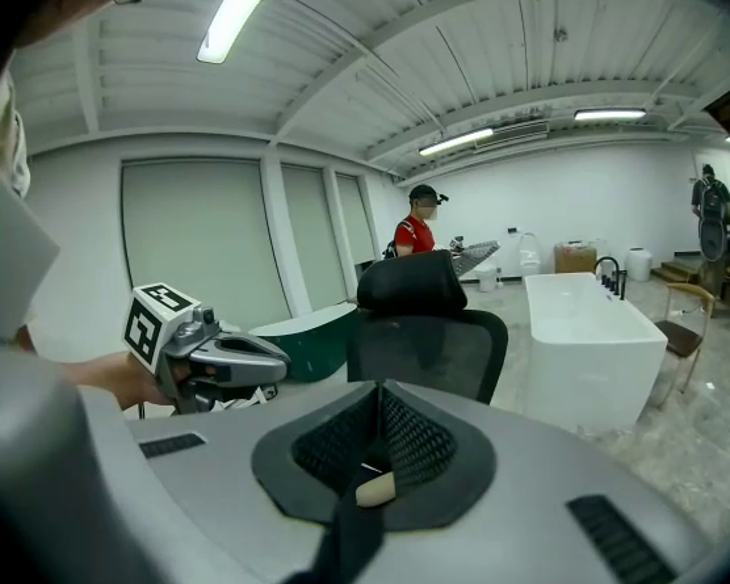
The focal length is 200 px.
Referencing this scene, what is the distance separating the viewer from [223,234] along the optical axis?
1.892 meters

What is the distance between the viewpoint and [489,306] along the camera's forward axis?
101.88 inches

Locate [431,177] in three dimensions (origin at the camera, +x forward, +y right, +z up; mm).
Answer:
(3718, 1361, 2423)

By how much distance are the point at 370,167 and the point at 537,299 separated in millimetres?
3494

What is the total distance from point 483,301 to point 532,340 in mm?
2267

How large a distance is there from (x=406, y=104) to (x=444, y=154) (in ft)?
5.650

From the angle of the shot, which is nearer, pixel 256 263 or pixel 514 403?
pixel 514 403

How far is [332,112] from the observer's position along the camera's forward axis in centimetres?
188.9

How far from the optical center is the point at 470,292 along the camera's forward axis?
340.5 centimetres

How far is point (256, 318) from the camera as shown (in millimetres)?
2172

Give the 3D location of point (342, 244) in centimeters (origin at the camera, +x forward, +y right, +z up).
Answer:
(296.3, -35.1, 70.9)

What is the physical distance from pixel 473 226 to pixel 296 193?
323.6cm

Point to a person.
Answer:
(419, 231)

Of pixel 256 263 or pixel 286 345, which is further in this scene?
pixel 256 263

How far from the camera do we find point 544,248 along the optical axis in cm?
272.0

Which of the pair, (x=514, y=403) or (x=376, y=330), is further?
(x=514, y=403)

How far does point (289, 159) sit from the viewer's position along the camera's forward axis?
89.60 inches

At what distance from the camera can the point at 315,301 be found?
2734 millimetres
